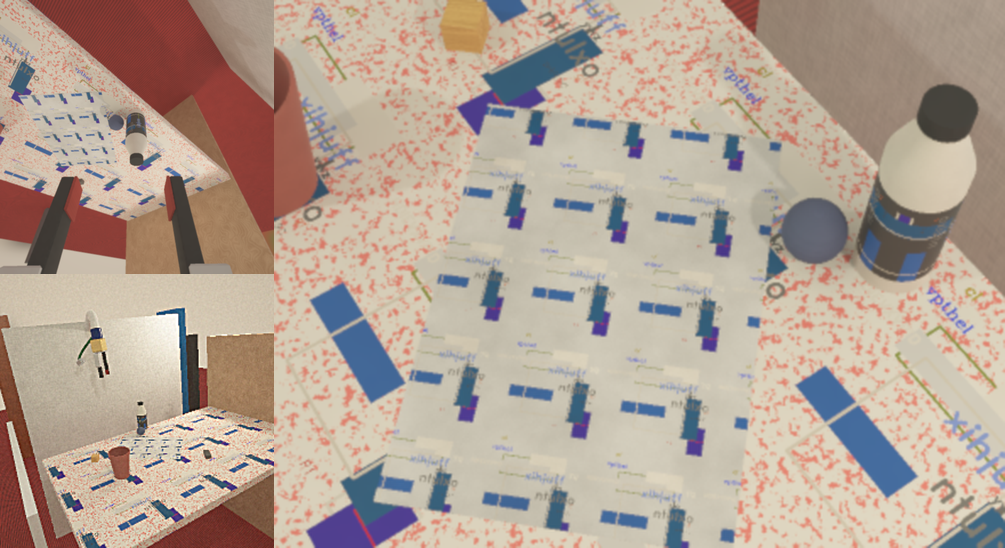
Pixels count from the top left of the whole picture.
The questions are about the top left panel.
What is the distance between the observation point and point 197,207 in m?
0.75

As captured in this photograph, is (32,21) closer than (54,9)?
Yes

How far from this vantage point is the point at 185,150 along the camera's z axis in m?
0.57

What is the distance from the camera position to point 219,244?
2.023ft

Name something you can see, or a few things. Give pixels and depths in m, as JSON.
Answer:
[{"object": "bottle", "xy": [136, 136], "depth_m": 0.372}, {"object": "ball", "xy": [116, 122], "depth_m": 0.432}]

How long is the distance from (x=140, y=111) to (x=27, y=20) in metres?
0.29

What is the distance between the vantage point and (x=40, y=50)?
343 millimetres

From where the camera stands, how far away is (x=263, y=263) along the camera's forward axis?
508 millimetres

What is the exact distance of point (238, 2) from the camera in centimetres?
35.4

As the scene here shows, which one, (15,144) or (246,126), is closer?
(15,144)

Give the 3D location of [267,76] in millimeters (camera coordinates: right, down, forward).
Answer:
(407, -187, 516)

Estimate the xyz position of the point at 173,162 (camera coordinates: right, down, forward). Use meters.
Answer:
(0.134, 0.094, 0.616)

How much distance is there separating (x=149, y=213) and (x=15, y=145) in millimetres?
732

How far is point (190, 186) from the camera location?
2.443 feet

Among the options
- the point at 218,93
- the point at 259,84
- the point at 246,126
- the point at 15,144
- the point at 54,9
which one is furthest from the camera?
the point at 246,126

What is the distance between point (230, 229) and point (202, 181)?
0.632 feet

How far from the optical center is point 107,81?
39.4 centimetres

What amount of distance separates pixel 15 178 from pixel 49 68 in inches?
21.14
